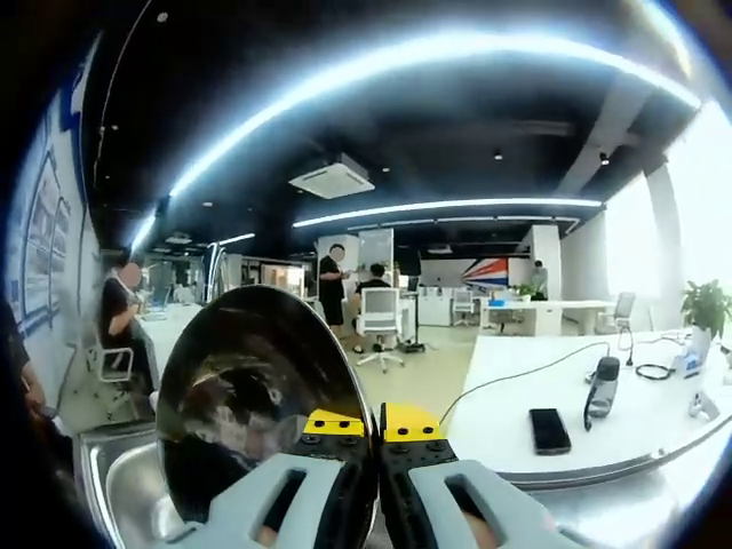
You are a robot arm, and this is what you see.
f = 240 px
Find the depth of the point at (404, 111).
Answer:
2.03 metres
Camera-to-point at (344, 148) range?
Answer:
2.65 metres
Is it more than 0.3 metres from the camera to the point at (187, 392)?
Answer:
no
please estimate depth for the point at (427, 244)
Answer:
5.14 metres
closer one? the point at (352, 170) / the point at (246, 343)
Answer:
the point at (246, 343)
